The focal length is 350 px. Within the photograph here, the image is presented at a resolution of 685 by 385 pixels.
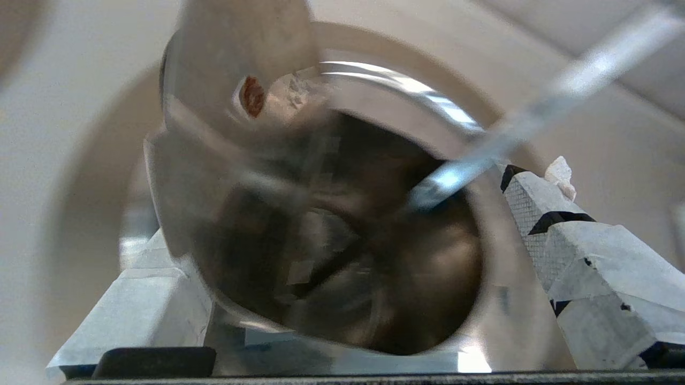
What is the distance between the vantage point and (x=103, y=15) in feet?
0.651

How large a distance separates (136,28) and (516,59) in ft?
0.967

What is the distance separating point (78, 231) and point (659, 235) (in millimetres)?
422

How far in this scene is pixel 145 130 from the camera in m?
0.182

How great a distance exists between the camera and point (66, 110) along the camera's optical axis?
0.174 metres

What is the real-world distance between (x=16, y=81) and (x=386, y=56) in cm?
21.7

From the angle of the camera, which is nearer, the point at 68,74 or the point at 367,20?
the point at 68,74

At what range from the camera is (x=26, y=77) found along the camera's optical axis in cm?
17.5

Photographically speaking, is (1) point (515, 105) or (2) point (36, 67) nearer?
(2) point (36, 67)

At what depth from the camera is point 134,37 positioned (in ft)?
0.657

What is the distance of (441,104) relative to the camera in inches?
9.06

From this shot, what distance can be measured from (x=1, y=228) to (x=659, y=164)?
19.31 inches

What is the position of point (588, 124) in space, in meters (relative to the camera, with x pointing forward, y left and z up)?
(0.322, -0.230, 0.065)

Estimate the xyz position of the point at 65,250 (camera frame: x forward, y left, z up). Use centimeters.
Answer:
(15.1, 12.4, -2.5)

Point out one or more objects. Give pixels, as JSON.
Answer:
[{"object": "shiny lid", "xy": [321, 229]}, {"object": "handle", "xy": [534, 118]}]

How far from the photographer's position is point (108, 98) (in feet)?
0.599

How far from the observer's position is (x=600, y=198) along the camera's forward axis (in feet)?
0.966

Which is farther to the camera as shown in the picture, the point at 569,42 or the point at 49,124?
the point at 569,42
